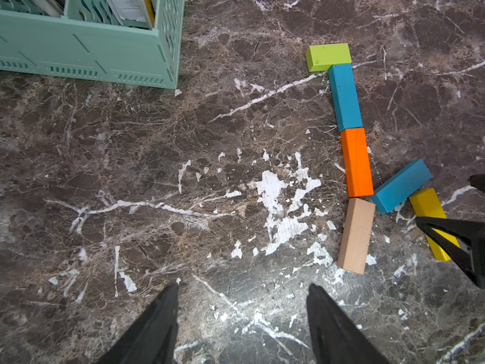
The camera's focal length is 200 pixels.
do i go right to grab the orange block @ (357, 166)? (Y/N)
Y
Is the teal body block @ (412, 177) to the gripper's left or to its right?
right
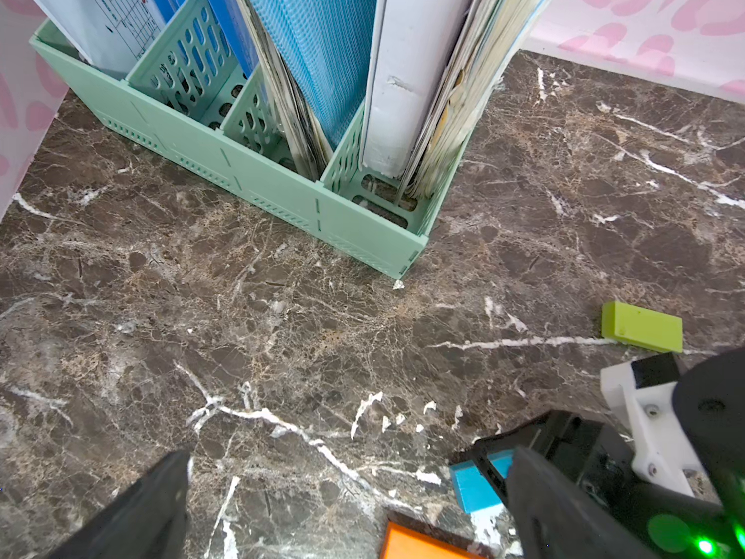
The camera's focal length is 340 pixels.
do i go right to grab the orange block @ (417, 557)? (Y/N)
Y
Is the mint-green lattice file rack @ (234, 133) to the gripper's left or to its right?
left
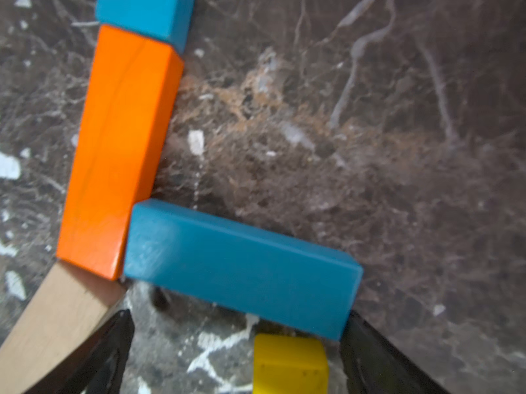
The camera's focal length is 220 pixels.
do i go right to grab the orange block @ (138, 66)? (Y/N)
N
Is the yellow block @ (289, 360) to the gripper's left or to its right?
right
